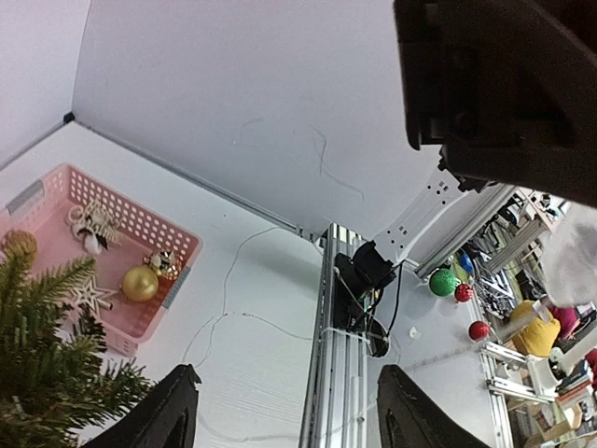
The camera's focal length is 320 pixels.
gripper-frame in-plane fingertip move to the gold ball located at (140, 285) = 8.6 inches to the left and 7.1 inches down.
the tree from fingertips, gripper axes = 4.3 inches to the left, 1.2 inches down and 0.0 inches back.
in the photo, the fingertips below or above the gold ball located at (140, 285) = Below.
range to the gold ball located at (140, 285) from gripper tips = 15.6 inches.
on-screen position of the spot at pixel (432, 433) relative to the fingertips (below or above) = Below.
